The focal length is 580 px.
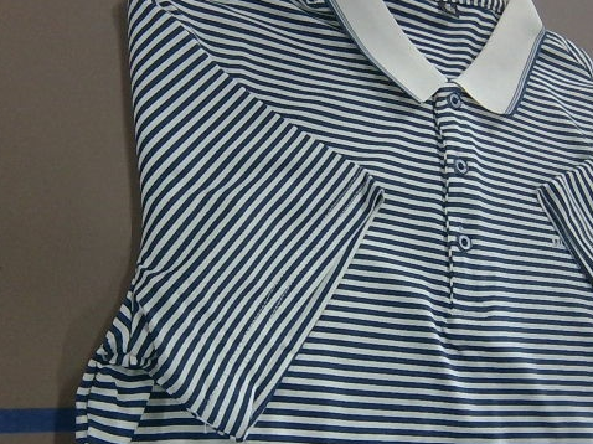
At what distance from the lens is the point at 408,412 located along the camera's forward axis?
0.313 m

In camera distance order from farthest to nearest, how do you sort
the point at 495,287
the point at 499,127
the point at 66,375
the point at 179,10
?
1. the point at 499,127
2. the point at 495,287
3. the point at 179,10
4. the point at 66,375

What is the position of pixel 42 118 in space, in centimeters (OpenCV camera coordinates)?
(-12.7, -5.2, 29.1)

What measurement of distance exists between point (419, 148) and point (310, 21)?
0.349 ft

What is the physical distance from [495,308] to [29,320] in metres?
0.260

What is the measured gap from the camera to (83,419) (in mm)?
253

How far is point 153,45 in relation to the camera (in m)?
0.317

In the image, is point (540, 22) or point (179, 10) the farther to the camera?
point (540, 22)

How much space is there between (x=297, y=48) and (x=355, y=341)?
0.598 ft

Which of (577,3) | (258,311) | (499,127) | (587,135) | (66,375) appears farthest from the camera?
(577,3)

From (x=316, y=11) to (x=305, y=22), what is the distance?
0.49 inches

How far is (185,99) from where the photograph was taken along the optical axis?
1.039 ft

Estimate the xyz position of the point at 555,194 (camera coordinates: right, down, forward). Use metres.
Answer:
(0.180, -0.019, 0.399)

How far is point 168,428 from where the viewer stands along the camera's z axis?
0.267 m

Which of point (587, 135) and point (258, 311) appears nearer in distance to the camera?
point (258, 311)

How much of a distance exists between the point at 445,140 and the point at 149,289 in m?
0.212

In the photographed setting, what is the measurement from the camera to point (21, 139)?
28.4 cm

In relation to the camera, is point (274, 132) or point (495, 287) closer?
point (274, 132)

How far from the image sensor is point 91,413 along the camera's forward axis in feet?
0.834

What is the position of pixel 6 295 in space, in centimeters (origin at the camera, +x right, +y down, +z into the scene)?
(-13.0, 3.3, 26.2)

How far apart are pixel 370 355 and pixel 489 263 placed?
0.105 meters

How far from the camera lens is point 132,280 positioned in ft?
0.916

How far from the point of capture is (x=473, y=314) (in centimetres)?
34.5
